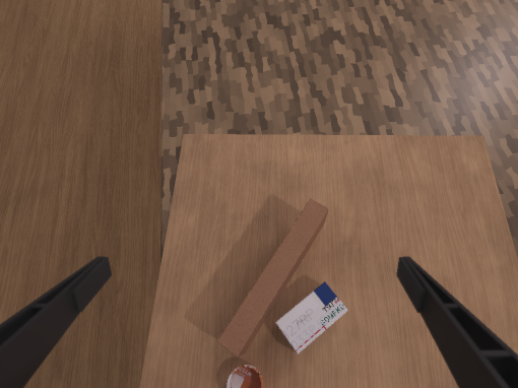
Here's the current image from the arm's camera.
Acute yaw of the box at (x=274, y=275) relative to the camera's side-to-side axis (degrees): 56
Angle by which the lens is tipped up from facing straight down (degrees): 24
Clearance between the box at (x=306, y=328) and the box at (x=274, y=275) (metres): 0.011
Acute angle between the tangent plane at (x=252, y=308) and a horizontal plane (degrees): 0
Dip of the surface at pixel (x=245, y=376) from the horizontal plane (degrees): 0
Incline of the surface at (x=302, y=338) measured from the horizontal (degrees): 0
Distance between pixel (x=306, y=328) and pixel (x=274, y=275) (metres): 0.063
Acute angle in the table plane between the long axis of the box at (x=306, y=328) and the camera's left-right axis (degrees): 36
